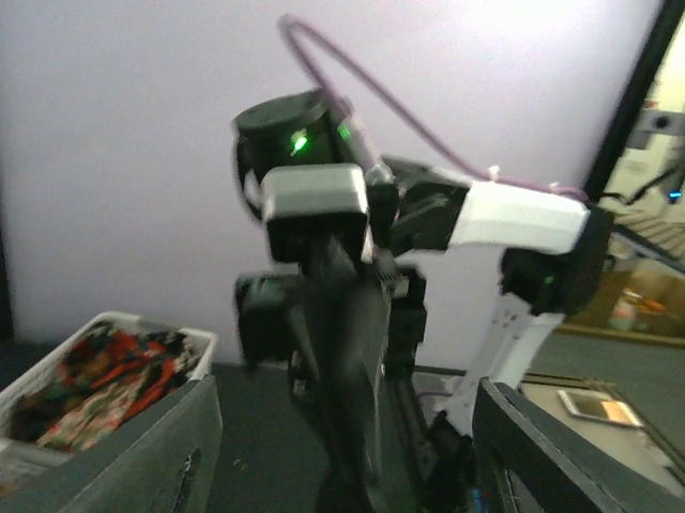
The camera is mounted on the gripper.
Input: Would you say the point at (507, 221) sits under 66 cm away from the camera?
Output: yes
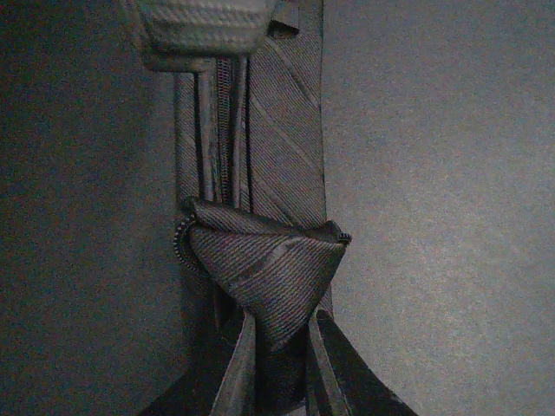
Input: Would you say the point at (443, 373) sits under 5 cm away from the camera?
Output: no
